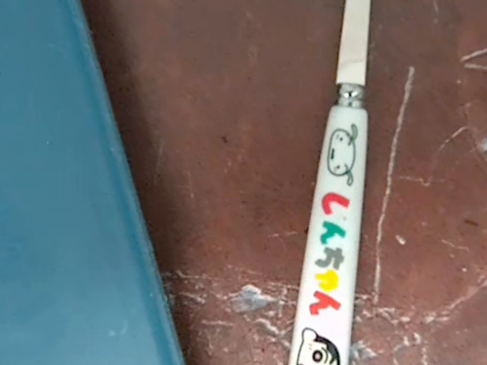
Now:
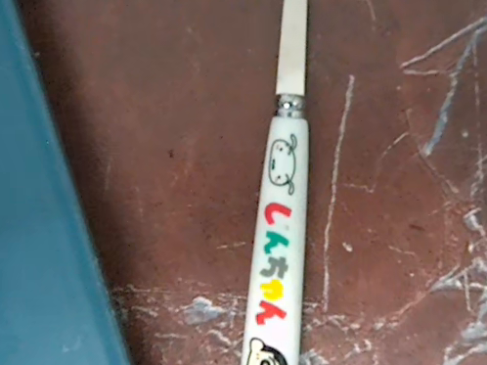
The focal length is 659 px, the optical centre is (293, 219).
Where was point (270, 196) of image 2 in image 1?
[328, 186]
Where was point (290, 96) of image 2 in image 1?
[351, 86]
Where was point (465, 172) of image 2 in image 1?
out of view
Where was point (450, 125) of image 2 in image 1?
out of view
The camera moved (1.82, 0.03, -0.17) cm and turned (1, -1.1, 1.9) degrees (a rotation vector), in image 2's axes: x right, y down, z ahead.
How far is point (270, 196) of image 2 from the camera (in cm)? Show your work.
Match in image 1: (328, 186)
Lens distortion: small
Without the rotation = (328, 186) rotated by (-1, 1.1, -1.9) degrees = (340, 196)
Parallax in x = 340 - 270 = 70 px
Pixels from centre = 340 - 293 = 47 px
Depth = (focal length * move right - pixels from centre * move ahead) / parallax = (659 * 1.82 - 47 * (-0.17)) / 70 = (1199.38 - (-7.99)) / 70 = 1207.37 / 70 = 17.2 cm
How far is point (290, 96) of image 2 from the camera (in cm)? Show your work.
Match in image 1: (351, 86)
Lens distortion: small, but non-square pixels can throw off triangulation
Depth: about 17.4 cm
